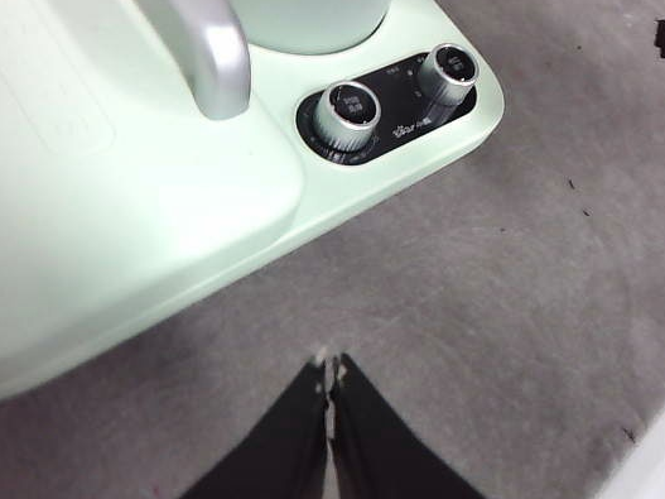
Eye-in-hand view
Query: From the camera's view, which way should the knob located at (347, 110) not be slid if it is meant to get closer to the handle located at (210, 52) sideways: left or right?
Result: right
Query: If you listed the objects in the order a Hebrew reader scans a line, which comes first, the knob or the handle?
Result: the knob
